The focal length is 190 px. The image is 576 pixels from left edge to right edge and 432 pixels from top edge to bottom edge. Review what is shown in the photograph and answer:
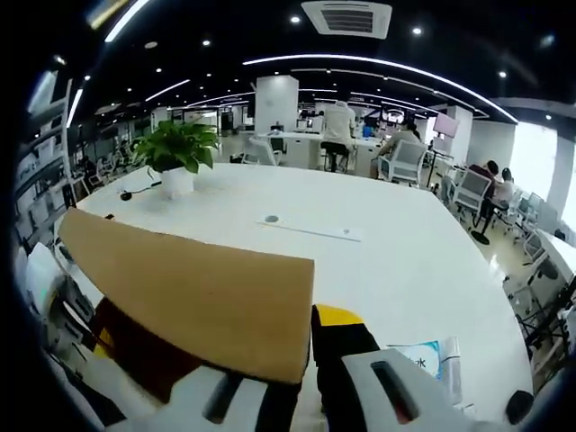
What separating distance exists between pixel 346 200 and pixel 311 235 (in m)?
0.275

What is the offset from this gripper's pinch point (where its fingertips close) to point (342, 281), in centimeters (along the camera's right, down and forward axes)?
(6.5, 6.3, 21.9)

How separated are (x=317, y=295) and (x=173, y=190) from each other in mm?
664

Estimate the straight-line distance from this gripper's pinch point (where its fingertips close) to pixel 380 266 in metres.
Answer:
0.304

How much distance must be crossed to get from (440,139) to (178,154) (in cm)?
372.9

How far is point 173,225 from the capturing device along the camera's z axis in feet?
1.569

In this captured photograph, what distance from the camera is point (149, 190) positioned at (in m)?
0.733

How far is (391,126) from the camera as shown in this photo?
9.092 feet

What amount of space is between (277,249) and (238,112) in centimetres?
636.0

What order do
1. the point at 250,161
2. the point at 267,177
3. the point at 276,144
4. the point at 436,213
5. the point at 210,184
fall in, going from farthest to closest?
the point at 276,144
the point at 250,161
the point at 267,177
the point at 210,184
the point at 436,213

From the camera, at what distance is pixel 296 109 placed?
16.590 ft

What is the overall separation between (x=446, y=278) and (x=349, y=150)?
251.0 cm

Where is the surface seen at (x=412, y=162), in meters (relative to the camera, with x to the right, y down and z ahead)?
(1.373, -0.714, 2.012)

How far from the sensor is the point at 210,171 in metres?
0.977

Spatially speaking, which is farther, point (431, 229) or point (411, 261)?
point (431, 229)

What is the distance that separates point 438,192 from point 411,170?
4.224 ft

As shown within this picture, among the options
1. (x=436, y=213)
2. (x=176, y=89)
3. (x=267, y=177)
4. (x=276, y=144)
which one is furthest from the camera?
(x=176, y=89)

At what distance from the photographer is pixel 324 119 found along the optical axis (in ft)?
8.015

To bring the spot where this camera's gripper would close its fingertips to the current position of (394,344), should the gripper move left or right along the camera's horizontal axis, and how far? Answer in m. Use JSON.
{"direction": "right", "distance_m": 0.131}

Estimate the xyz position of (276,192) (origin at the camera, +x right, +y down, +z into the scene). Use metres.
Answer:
(-0.099, -0.106, 0.722)

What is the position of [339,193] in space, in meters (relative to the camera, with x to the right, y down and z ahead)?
(0.149, -0.107, 0.747)

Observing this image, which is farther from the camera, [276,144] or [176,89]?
[176,89]

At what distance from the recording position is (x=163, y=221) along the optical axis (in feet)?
1.609

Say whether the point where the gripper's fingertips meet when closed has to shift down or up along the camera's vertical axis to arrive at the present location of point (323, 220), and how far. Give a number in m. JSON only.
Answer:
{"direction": "up", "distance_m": 0.054}

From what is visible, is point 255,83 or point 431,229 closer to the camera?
point 431,229

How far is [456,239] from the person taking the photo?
0.478 meters

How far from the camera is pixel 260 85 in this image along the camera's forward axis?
175.35 inches
